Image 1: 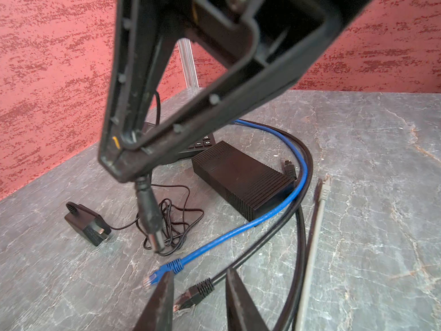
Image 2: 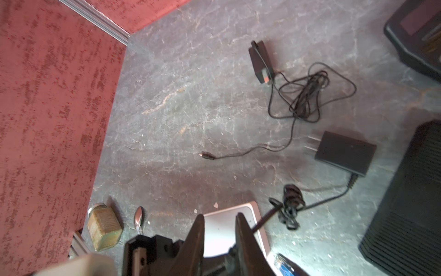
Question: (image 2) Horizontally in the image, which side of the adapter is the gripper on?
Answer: left

